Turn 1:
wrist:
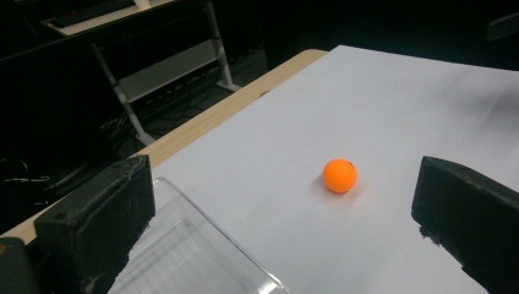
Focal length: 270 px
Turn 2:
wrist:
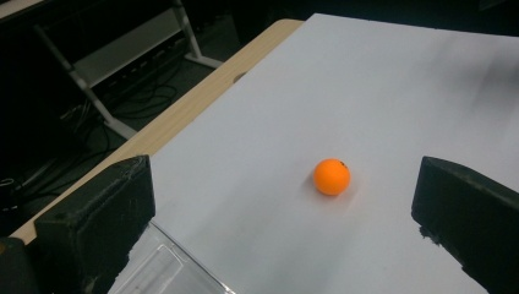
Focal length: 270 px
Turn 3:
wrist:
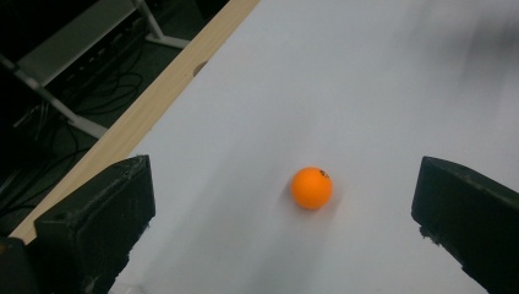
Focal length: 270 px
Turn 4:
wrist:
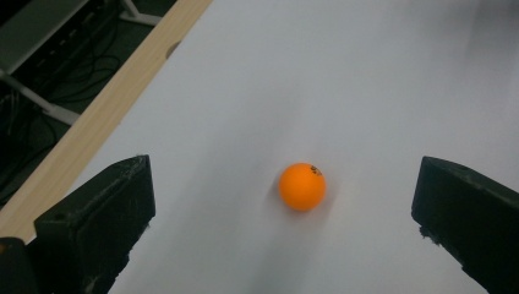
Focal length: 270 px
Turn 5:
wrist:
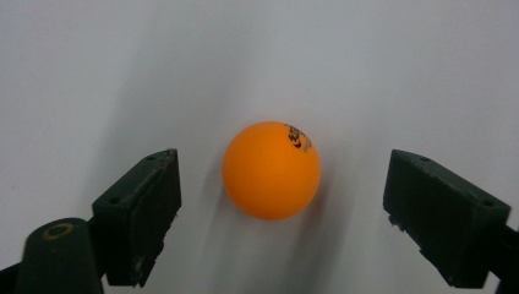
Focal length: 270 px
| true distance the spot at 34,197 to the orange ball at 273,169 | 14 cm |
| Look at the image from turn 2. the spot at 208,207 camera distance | 33 cm |
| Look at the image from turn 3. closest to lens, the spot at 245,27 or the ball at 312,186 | the ball at 312,186 |
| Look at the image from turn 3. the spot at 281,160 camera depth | 31 cm |
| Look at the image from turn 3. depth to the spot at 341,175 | 29 cm |
